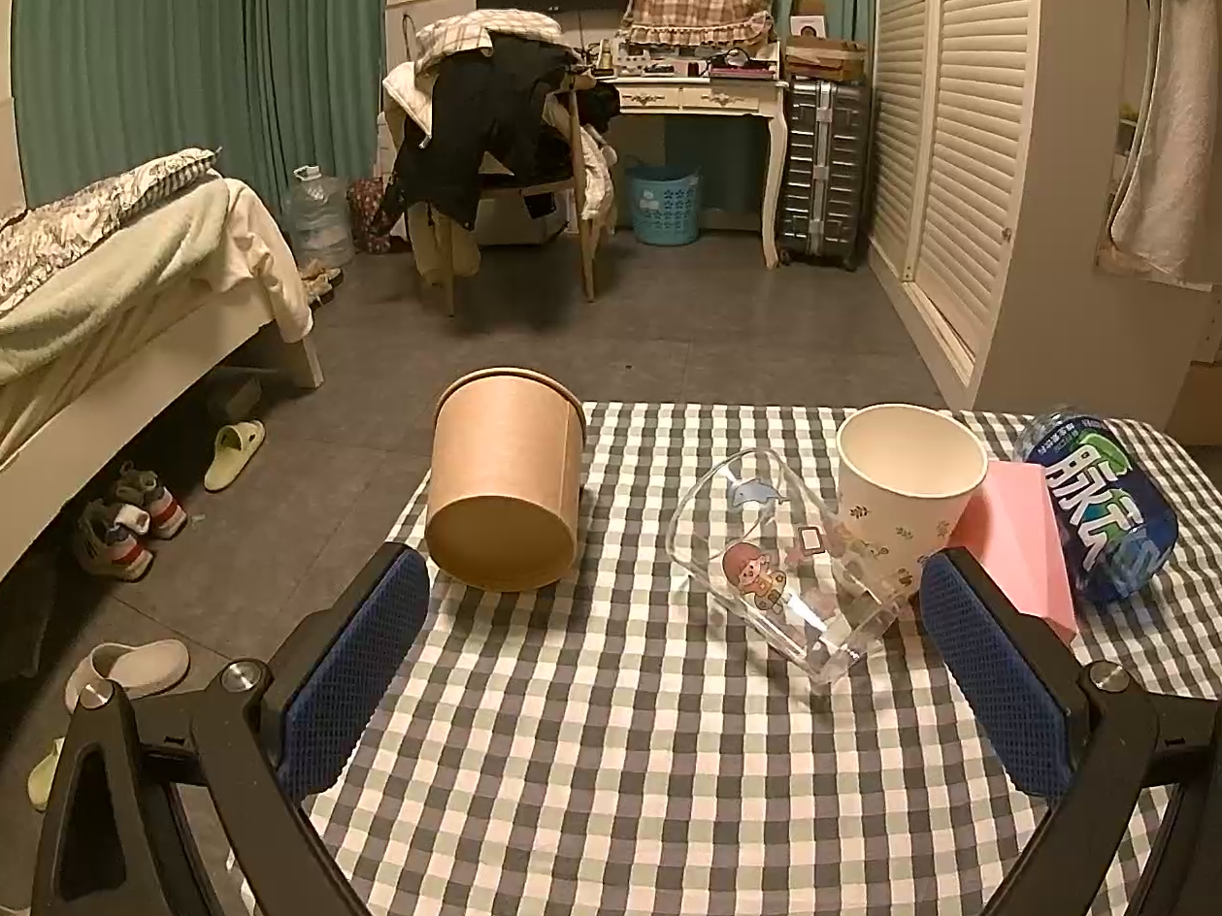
Query: If the white paper cup @ (892, 502) were pushed directly away from the blue bottle @ (1113, 514), would it move to the left or right in the image?
A) right
B) left
Result: B)
Query: Suppose another picture is butted against this photo's left edge. Is the pink box @ (1006, 528) nearer that shared border than the opposite edge?
A) no
B) yes
Result: A)
Query: Which way must the camera pan, left or right, for the white paper cup @ (892, 502) to leave the frame without ever passing the middle?
A) left
B) right
Result: A)
